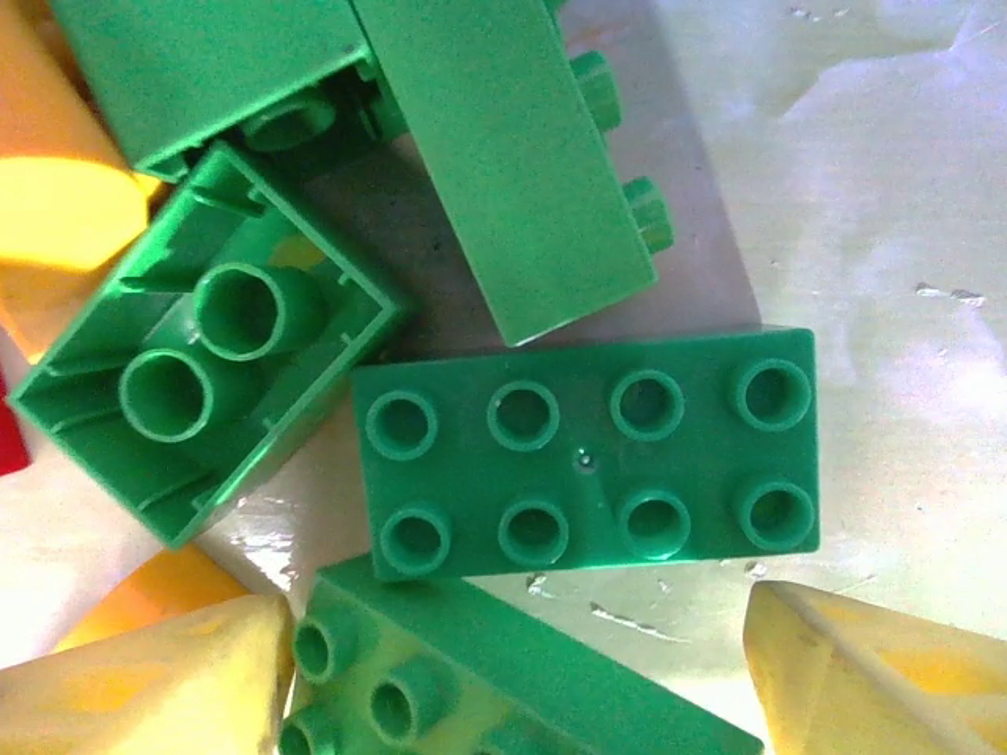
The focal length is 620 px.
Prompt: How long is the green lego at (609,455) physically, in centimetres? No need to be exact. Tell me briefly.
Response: It's about 6 cm long.

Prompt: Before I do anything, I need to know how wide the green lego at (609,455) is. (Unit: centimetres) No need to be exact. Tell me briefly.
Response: 3 cm

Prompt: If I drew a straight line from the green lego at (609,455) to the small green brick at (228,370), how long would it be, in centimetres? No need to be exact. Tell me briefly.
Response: They're about 5 cm apart.

